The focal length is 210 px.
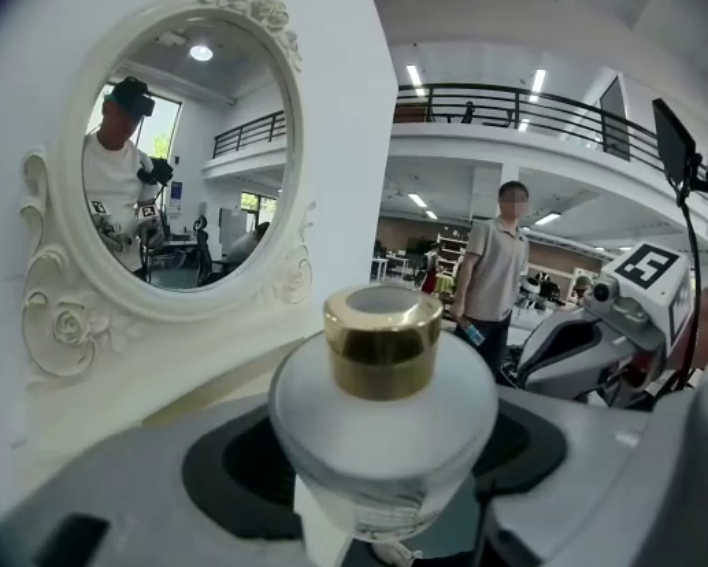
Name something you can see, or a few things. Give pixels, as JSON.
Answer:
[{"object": "gold cap", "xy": [382, 343]}, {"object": "bystander", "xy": [490, 270]}]

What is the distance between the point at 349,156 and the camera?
74.9 centimetres

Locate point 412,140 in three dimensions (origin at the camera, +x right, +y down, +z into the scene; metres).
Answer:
(0.814, -2.077, 2.580)

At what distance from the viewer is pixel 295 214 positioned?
0.550m

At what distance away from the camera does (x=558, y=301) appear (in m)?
2.091

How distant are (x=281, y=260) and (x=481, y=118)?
3.800 m

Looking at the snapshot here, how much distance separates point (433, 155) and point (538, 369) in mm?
3135

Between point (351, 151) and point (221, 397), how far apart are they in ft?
2.931

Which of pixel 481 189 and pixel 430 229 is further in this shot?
pixel 430 229

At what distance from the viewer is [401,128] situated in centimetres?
257.8

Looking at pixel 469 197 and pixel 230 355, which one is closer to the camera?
pixel 230 355

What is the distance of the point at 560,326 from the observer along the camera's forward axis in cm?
15.2

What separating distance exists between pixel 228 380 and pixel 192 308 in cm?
17.9

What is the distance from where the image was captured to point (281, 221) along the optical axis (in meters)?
0.534

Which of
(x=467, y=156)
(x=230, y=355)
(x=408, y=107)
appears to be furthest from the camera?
(x=408, y=107)

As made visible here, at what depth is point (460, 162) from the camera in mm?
2510

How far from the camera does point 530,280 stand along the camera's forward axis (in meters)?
2.349

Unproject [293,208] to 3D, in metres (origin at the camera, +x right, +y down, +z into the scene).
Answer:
(-0.164, -0.202, 0.538)
